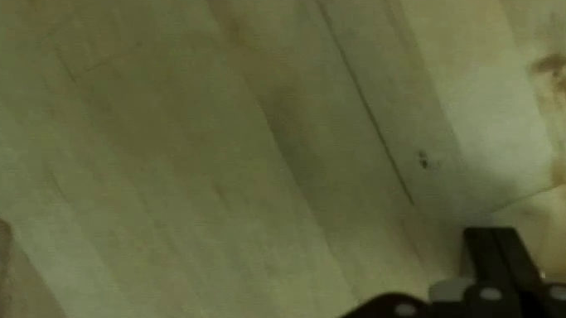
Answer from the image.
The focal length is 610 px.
distance camera to the spot at <339, 224> - 178 mm.
the spot at <533, 162> depth from viewpoint - 158 mm.
depth at the spot at <76, 46> - 183 mm.
the spot at <241, 41> depth estimate - 171 mm.
the spot at <241, 41> to the spot at <372, 179> dist - 52 mm.
